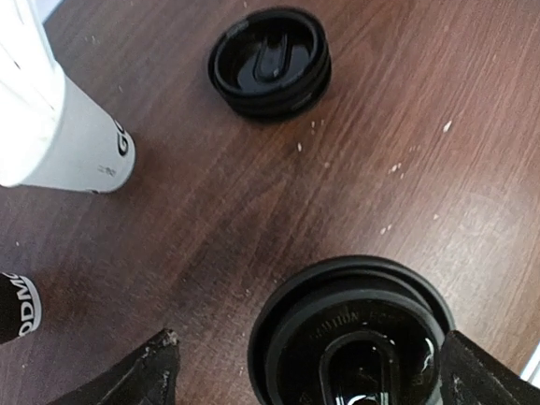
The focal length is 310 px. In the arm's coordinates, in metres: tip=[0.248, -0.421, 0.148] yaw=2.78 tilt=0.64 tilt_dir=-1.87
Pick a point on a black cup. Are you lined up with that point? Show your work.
Black cup: pixel (351, 332)
Going straight down, the gripper lands at: (312, 343)
Offset right in the picture ≈ 0.014 m
Offset up in the picture ≈ 0.004 m
Picture right, in the arm's axes = (cos(yaw), sin(yaw)) = (cos(2.78), sin(2.78)) = (-0.935, 0.354)
Picture up, in the arm's axes = (-sin(yaw), cos(yaw)) = (-0.354, -0.935)
Move = offset right × picture right + offset up × picture up = 0.014 × (-0.935, 0.354) + 0.004 × (-0.354, -0.935) = (-0.015, 0.001) m
Target = tip + move = (0.248, -0.421) + (-0.015, 0.001) = (0.233, -0.420) m
Length of the move = √((-0.015)² + 0.001²) = 0.015 m
Lined up (within 0.02 m)? 0.015 < 0.02, so yes
